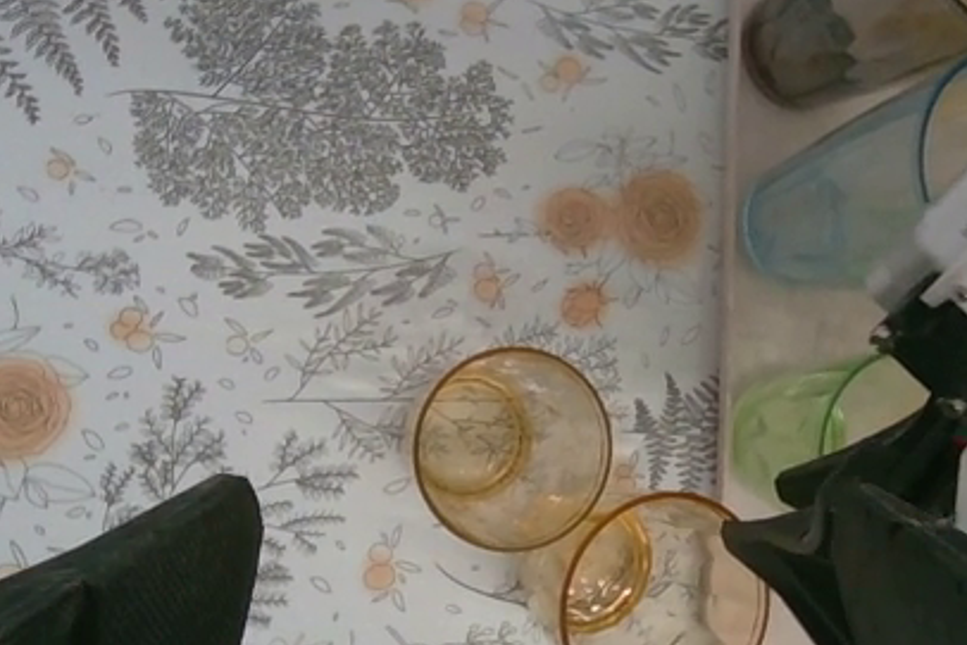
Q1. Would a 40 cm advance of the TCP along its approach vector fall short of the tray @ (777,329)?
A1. No.

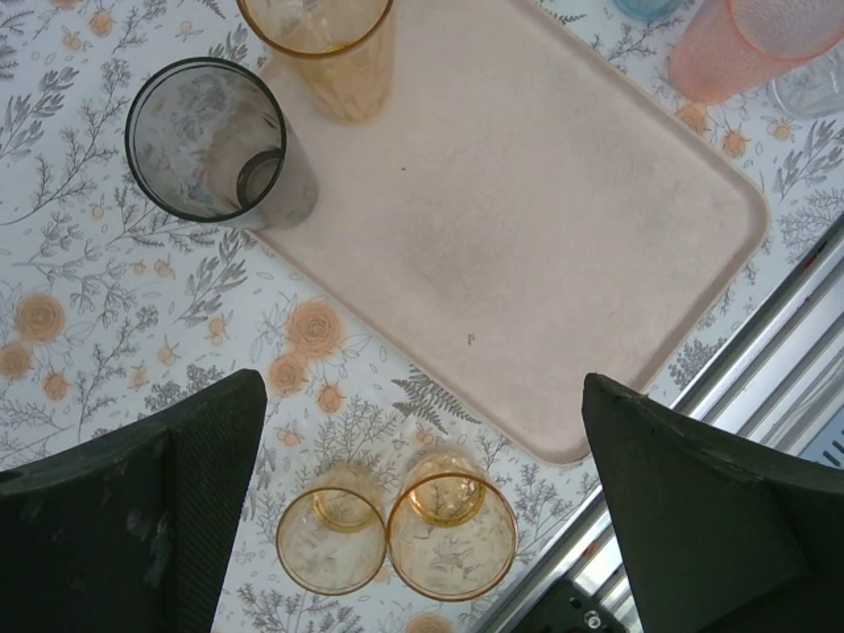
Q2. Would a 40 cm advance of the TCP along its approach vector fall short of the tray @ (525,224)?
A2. No.

